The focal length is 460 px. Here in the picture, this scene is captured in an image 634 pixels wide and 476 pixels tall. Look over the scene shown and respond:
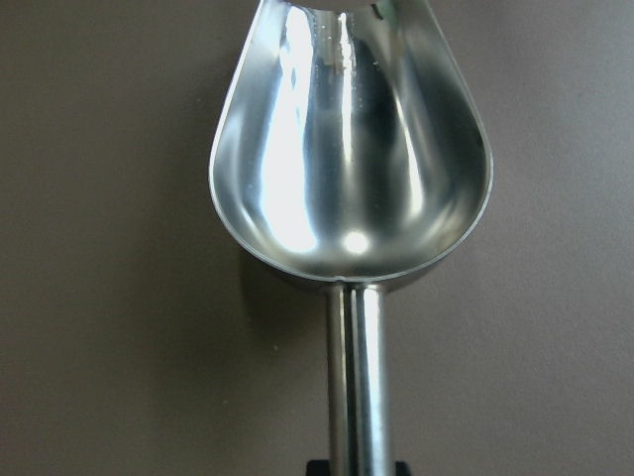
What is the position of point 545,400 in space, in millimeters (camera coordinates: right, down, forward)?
(86, 62, 173)

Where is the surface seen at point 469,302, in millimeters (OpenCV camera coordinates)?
(61, 27, 184)

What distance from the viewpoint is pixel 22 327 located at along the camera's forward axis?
0.19 m

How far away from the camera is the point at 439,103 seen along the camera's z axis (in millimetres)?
173

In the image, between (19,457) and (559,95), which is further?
(559,95)

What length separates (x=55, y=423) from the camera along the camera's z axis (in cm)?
17.9

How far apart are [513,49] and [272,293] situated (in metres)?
0.16

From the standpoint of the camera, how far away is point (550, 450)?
16.8 cm

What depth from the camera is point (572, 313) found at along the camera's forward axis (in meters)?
0.18

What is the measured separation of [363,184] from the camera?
176 mm

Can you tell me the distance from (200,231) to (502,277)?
12.8cm

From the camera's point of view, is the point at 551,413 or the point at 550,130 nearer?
the point at 551,413

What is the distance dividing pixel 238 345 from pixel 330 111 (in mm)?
101

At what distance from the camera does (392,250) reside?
0.541 ft

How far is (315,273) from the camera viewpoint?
0.542 feet

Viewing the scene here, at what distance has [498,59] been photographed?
0.21 m

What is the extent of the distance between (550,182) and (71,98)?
0.733 ft

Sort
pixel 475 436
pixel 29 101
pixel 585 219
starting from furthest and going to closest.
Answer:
1. pixel 29 101
2. pixel 585 219
3. pixel 475 436

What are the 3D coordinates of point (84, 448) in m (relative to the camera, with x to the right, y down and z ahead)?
(-0.090, 0.082, 0.176)

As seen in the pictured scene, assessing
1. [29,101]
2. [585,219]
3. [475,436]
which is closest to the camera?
[475,436]

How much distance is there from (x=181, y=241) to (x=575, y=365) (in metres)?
0.17
